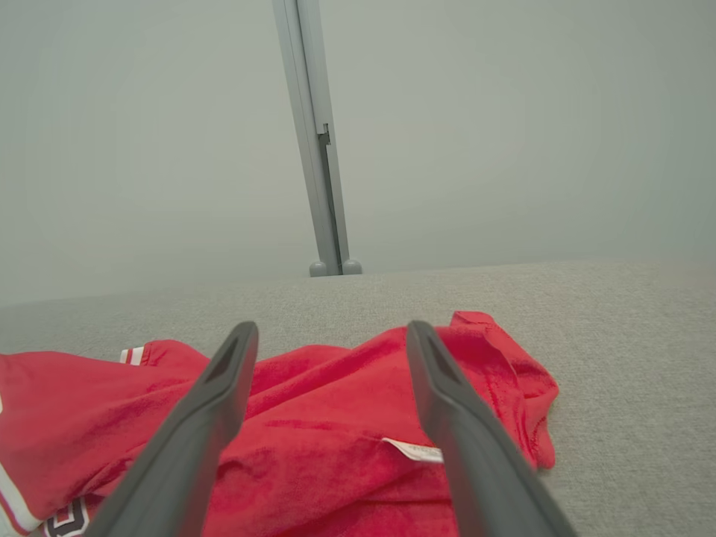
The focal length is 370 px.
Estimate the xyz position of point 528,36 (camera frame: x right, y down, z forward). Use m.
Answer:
(0.251, -0.345, 0.585)

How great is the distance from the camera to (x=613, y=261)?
0.41 m

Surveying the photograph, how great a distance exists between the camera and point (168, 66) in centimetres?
63.3

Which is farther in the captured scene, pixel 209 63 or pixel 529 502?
pixel 209 63

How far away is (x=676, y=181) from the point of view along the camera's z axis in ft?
2.16

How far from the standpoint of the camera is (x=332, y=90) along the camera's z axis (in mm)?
637

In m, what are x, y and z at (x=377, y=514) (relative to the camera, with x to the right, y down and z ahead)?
(0.009, 0.114, 0.161)

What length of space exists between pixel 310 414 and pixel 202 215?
2.235ft

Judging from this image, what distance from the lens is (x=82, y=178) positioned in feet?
2.40

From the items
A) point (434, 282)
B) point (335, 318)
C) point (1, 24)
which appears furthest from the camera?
point (1, 24)

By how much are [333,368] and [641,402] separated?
19.3 cm

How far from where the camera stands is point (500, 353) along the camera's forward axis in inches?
8.61

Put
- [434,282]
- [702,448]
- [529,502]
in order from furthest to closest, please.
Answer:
[434,282] > [702,448] > [529,502]

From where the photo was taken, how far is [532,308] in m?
0.33

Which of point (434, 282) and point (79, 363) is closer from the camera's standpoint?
point (79, 363)

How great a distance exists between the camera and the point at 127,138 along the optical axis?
2.264 feet

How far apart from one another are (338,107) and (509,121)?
11.14 inches

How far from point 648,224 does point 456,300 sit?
0.55 meters

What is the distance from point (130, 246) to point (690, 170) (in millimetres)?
1083

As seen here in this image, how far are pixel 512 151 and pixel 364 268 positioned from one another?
1.106ft

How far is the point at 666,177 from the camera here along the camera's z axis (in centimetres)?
65.6

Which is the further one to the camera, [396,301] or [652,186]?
[652,186]

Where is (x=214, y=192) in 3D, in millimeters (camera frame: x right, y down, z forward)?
(-292, -154, 729)
